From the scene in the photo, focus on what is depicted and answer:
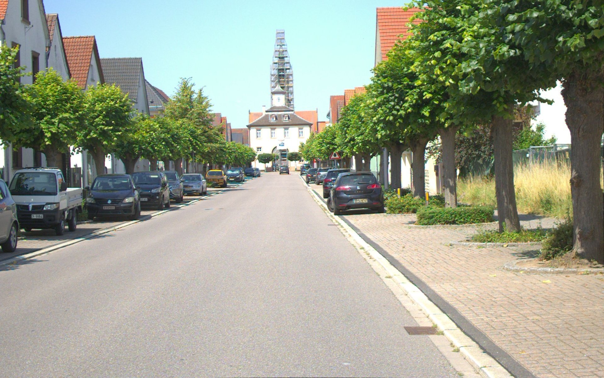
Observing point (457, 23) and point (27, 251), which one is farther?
point (27, 251)

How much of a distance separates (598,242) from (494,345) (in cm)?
576

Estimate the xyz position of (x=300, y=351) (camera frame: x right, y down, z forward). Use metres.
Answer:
(0.01, 1.41, 9.18)

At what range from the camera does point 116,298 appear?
43.3 feet

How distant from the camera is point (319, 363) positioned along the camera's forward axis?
8.60 m

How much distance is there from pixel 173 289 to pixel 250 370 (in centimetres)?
572

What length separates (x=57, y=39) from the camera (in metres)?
48.7

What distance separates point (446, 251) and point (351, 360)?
33.5ft

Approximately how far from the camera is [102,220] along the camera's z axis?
35048 mm

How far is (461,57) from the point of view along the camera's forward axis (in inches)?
725

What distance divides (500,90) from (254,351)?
835 cm

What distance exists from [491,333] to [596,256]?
509cm

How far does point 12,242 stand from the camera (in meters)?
21.6

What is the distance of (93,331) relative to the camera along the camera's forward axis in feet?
33.7

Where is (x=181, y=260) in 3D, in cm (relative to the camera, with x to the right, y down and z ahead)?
(-202, 127, 1843)

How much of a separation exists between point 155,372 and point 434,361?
7.48 ft

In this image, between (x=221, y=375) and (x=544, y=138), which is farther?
(x=544, y=138)

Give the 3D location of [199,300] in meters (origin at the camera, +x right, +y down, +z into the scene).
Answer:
(-1.18, 1.35, 12.68)

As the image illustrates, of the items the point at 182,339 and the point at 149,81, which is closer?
the point at 182,339

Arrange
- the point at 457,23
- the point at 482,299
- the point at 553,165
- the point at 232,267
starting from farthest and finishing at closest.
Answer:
the point at 553,165
the point at 457,23
the point at 232,267
the point at 482,299

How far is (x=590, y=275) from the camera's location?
13.6 metres

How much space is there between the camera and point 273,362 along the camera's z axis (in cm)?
860

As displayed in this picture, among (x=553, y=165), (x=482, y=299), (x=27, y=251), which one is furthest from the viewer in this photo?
(x=553, y=165)
